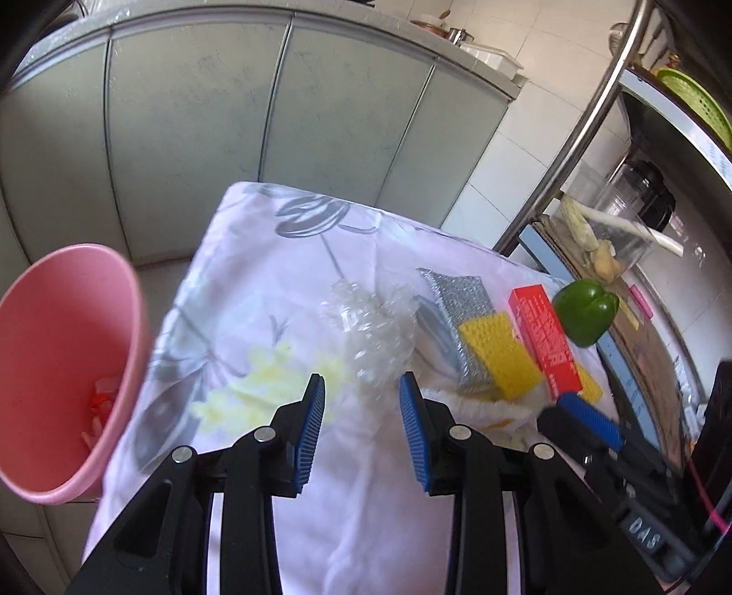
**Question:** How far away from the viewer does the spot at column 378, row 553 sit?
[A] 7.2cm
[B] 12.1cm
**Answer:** B

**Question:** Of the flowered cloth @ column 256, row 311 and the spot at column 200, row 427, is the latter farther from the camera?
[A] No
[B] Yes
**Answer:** A

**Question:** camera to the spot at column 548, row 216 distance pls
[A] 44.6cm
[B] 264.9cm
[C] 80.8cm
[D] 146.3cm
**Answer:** A

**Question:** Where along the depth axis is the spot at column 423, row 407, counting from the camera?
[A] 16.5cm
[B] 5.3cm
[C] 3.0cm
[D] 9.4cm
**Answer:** D

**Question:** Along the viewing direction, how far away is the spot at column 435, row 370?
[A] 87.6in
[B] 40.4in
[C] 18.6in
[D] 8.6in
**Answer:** D

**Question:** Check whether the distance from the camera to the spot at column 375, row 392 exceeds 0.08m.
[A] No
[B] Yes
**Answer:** B

